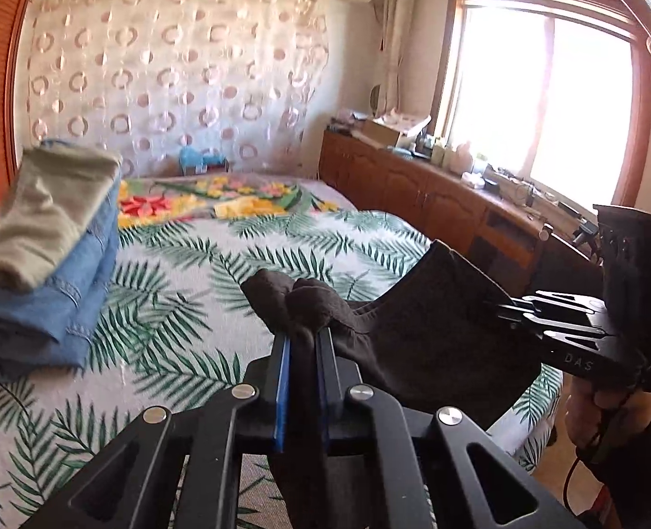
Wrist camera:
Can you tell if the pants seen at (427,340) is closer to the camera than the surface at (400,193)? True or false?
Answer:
true
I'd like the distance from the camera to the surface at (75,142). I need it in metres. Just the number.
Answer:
1.23
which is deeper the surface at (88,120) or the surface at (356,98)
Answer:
surface at (356,98)
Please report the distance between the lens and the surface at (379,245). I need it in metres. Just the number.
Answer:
0.46
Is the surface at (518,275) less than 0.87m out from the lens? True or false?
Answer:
false
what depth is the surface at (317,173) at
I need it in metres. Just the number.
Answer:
2.33
